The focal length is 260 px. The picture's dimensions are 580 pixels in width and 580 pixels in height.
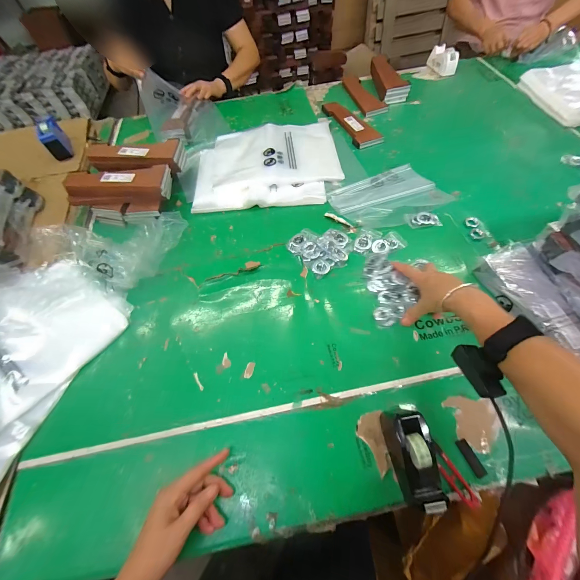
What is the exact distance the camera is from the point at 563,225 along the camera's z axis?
42.9 cm

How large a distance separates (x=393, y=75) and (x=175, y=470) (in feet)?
3.76

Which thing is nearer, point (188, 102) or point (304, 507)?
point (304, 507)

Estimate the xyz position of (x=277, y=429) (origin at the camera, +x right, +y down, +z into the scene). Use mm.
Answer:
(-20, 223, 414)

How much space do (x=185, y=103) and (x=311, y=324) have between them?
82.0cm

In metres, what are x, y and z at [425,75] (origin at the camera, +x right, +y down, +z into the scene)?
(0.459, -0.725, 0.877)

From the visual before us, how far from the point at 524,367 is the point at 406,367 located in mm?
176

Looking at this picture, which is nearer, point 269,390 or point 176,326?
point 269,390

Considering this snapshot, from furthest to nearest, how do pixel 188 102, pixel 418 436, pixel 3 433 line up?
pixel 188 102
pixel 3 433
pixel 418 436

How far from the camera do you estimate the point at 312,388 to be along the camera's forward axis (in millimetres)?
439

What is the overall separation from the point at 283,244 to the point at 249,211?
13.7cm

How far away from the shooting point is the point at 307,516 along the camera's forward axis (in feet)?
1.17

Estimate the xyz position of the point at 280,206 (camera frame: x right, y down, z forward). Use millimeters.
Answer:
(-23, -207, 642)

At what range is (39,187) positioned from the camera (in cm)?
65.9

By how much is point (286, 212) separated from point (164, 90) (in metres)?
0.55

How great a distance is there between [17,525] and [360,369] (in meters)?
0.56

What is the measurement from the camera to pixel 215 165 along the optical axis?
701 millimetres

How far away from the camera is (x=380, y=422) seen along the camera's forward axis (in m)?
0.41

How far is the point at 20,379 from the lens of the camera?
45.6 cm

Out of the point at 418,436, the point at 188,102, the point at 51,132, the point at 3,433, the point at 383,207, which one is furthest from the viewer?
the point at 188,102

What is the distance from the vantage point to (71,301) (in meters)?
0.52

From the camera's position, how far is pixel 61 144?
0.72 m

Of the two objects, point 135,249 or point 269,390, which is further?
point 135,249
